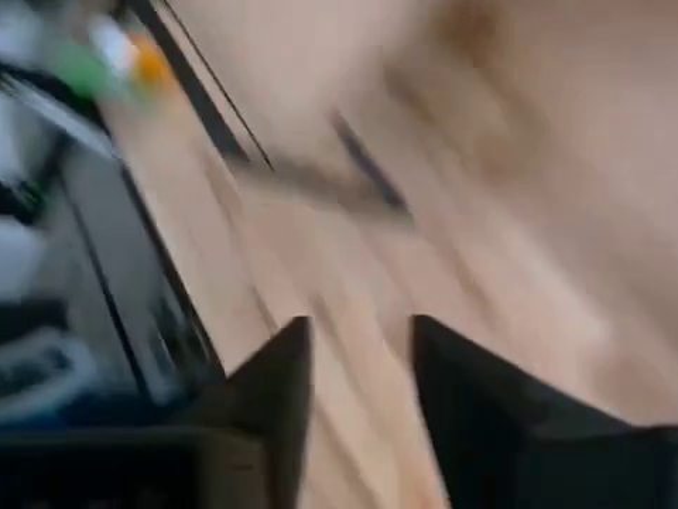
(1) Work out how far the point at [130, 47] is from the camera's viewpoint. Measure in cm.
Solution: I'd say 52.9 cm.
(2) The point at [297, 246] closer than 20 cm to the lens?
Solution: no
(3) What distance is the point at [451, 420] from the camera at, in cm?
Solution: The camera is 8.1 cm from the point at [451, 420].
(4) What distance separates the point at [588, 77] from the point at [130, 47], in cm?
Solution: It comes to 48.9 cm.
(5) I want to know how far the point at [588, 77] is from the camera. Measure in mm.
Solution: Maybe 276 mm.
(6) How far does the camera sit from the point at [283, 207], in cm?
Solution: It's about 42.8 cm away.
